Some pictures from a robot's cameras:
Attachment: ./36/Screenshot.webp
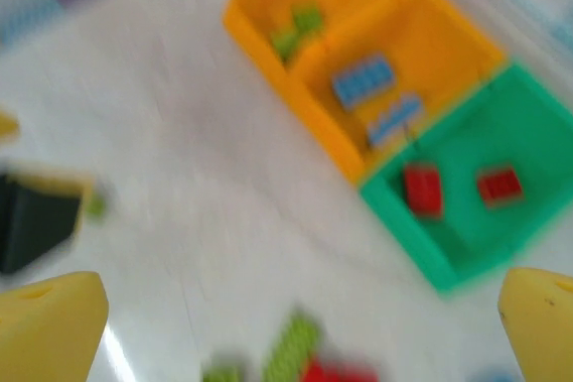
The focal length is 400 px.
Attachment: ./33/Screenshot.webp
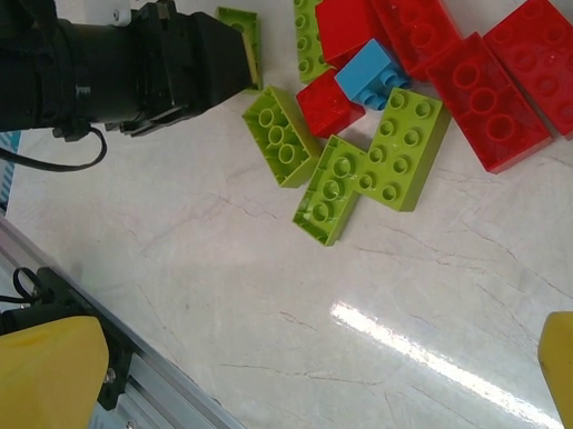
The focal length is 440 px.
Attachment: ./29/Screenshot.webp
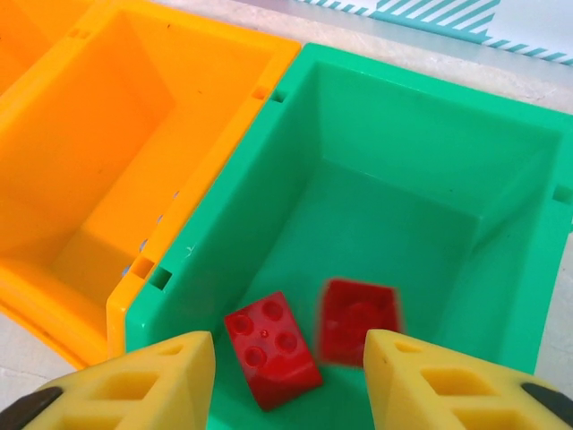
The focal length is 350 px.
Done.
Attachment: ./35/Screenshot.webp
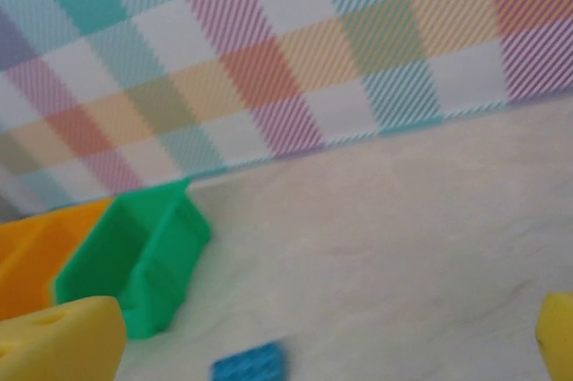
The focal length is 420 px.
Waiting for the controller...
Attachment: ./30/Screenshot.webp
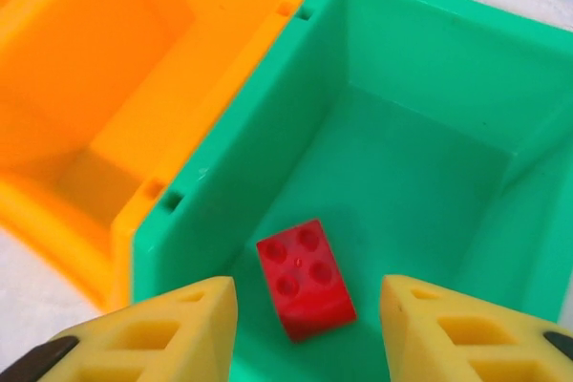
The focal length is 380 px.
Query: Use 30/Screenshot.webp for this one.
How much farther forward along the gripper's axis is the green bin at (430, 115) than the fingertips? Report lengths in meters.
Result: About 0.124 meters.
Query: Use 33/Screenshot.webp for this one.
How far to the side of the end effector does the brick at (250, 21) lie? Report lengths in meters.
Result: 0.052 meters left.
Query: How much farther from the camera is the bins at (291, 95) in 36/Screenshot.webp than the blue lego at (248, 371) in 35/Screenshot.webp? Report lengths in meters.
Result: 0.060 meters.
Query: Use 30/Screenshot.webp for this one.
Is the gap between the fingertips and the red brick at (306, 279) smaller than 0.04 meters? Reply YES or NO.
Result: NO.
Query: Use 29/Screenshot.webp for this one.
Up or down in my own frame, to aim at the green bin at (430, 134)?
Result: Up.
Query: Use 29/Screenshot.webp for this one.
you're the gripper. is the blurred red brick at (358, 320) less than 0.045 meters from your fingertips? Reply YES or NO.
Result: NO.
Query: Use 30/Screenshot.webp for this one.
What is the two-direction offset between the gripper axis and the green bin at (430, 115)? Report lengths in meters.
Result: 0.068 meters right and 0.002 meters up.
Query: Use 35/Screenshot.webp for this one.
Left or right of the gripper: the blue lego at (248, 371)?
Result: Left.
